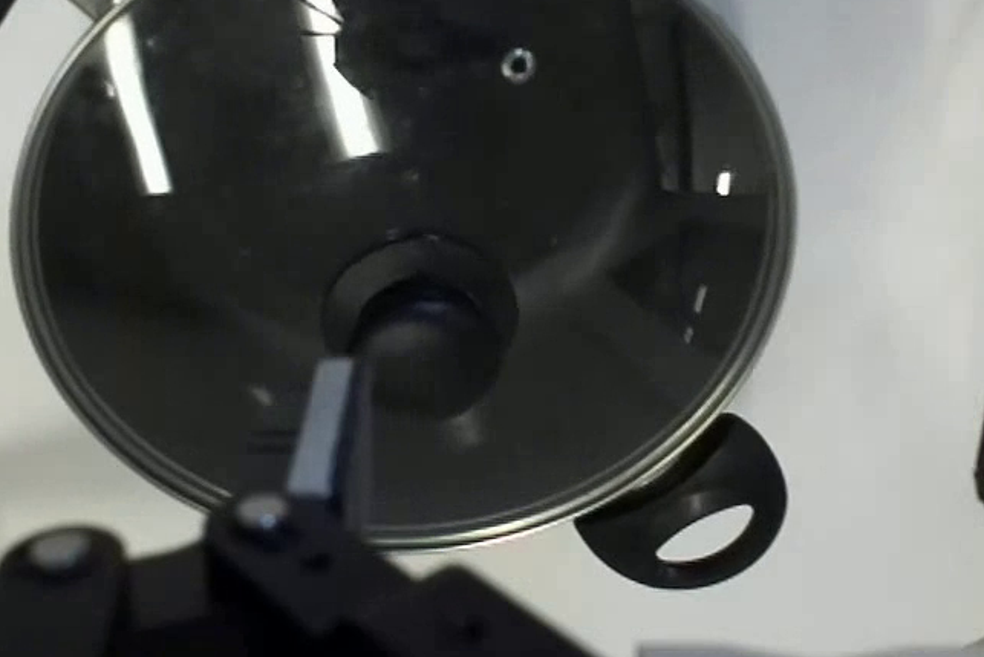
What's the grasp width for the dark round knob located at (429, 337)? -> around 4.2 cm
